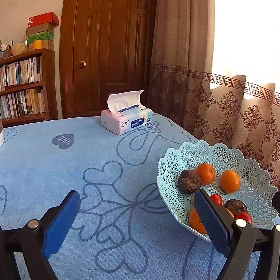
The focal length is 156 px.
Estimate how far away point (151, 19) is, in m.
1.04
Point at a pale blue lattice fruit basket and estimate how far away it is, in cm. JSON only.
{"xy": [252, 183], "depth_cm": 23.0}
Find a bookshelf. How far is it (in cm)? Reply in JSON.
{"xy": [11, 81], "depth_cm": 88.4}
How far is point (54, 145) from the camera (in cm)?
34.5
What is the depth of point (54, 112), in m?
1.18
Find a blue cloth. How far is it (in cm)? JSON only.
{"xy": [62, 163], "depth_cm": 29.0}
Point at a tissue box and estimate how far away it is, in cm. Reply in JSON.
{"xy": [126, 120], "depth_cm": 40.0}
